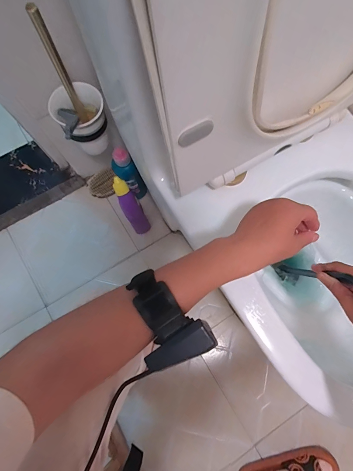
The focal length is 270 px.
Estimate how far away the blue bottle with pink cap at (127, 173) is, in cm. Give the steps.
Edge pixels: (114, 149), (140, 199)
True span: about 15.8 cm
Span in the image = sqrt((140 - 114)^2 + (199 - 149)^2) = 56 px
Distance = focal length * true span / span in the image = 270 * 15.8 / 56 = 76.2 cm
